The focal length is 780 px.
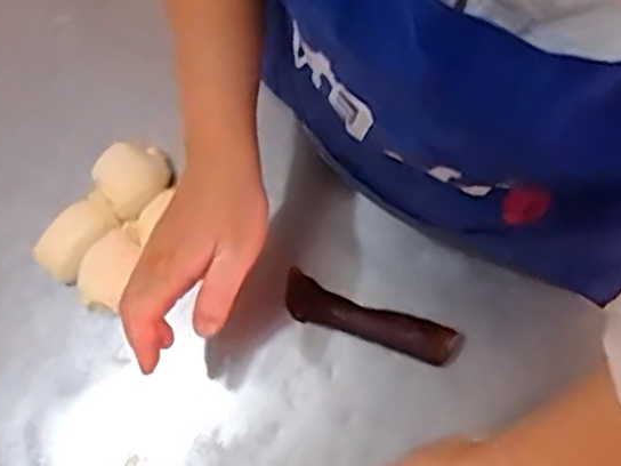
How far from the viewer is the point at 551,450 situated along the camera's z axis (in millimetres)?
491

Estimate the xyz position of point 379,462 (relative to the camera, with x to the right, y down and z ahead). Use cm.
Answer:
(5.2, 17.2, 58.3)

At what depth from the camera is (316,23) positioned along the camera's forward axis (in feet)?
1.081

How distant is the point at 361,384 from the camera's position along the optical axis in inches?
23.78

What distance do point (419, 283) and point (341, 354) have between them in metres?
0.086

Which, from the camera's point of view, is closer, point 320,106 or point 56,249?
point 320,106

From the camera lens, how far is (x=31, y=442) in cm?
61.9

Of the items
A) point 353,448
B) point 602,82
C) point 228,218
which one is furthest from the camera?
point 353,448

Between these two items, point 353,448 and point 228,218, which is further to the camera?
point 353,448

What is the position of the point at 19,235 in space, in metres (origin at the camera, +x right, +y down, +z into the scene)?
(-0.253, 0.002, 0.683)

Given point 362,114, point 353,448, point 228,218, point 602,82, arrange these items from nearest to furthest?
point 602,82, point 362,114, point 228,218, point 353,448

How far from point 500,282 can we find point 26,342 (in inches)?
15.37

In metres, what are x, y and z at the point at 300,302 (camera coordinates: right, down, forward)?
(-0.008, 0.055, 0.619)

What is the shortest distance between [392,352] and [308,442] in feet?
0.310

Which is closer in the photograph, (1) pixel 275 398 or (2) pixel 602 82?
(2) pixel 602 82

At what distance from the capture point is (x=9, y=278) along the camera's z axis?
665 millimetres

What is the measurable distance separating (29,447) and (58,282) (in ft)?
0.434

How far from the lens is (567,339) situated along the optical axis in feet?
2.027

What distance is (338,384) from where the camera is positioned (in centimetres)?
60.8

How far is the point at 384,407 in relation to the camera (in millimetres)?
598

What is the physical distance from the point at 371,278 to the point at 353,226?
1.87 inches

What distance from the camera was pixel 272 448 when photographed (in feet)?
1.980

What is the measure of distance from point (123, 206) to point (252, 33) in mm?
216
